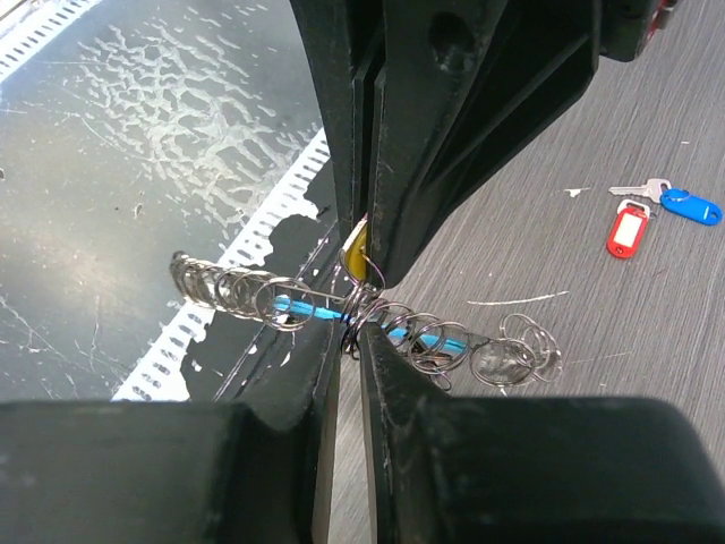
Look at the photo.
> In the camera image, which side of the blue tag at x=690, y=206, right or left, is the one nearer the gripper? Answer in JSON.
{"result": "left"}
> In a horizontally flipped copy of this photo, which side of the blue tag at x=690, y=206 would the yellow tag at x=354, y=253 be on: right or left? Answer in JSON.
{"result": "right"}
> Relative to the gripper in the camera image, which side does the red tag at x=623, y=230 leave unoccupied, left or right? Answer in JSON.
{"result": "left"}
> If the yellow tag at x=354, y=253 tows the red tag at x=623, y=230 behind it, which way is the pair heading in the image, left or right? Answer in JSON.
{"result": "left"}
